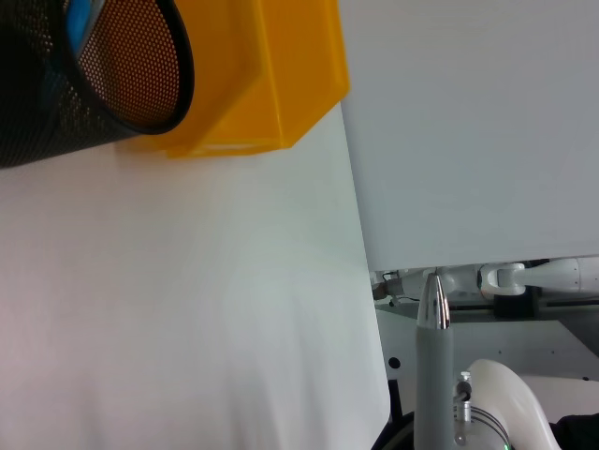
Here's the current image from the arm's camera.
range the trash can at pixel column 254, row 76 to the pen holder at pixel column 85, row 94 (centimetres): 12
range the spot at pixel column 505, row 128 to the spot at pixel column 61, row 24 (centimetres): 59
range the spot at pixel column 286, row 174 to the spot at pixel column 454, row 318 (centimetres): 159
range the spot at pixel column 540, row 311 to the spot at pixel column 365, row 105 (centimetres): 142
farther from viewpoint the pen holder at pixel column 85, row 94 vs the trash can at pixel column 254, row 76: trash can
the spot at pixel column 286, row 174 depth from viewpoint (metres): 0.60
